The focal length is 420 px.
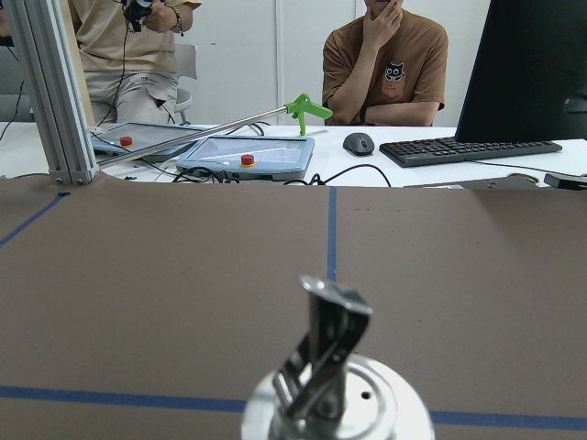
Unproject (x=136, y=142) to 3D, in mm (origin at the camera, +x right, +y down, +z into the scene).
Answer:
(-403, -194, 1079)

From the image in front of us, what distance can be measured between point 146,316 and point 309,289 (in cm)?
34.4

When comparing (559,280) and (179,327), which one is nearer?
(179,327)

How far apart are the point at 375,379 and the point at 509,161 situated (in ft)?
3.423

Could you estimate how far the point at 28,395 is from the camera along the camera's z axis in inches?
12.50

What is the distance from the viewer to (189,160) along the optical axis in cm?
96.2

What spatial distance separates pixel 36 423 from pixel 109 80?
152.1 cm

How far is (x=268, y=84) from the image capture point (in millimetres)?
2447

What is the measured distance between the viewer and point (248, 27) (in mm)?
2314

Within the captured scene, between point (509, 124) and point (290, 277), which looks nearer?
point (290, 277)

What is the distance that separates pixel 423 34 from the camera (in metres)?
1.443

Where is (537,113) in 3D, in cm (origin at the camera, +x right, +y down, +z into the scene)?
(40.7, -17.7, 71.2)

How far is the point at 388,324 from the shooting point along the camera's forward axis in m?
0.384

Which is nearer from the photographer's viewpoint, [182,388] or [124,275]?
[182,388]

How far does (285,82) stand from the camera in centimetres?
244.1

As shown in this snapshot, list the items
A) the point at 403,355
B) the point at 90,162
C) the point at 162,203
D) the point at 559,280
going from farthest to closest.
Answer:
the point at 90,162 → the point at 162,203 → the point at 559,280 → the point at 403,355

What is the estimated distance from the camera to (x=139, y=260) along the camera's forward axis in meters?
0.475

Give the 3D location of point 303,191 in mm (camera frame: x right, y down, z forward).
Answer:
(13, -41, 639)

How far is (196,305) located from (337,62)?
1317mm

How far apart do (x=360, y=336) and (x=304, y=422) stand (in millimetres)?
31

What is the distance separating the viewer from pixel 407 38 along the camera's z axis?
4.780ft

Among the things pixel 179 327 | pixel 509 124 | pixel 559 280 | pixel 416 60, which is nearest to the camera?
pixel 179 327

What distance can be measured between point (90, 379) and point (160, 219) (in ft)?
0.864
